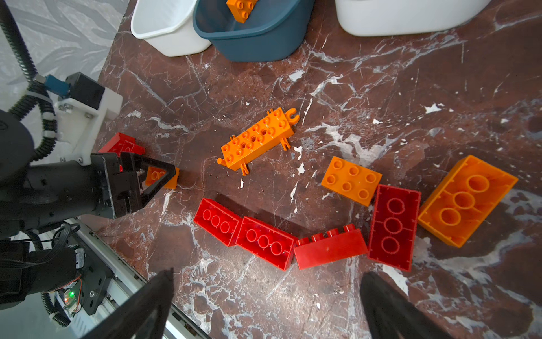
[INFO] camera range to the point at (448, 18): 18.3 centimetres.
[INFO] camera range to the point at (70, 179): 19.1 centimetres.
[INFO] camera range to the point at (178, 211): 29.9 centimetres.
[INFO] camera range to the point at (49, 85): 18.3 centimetres.
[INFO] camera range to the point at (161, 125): 35.8 centimetres.
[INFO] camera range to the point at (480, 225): 16.2 centimetres.
